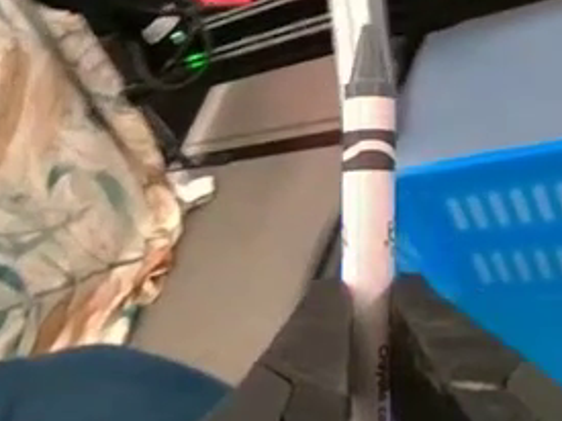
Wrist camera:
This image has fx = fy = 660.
**Question:** State how much farther from the camera point column 13, row 346 is than point column 168, row 70.
**Answer:** ~121.2 cm

**Question:** Can you see whether the grey crayon seen at column 362, row 146 or point column 464, row 13 is farther from the camera?
**Answer:** Point column 464, row 13

**Question:** Range to point column 372, row 305?
**Answer:** ~9.7 cm

**Question:** Which is at less depth: point column 411, row 148 or point column 489, row 170?
**Answer:** Point column 489, row 170

**Question:** Guess how far point column 23, row 227 is from the lens.
**Answer:** ~174.2 cm

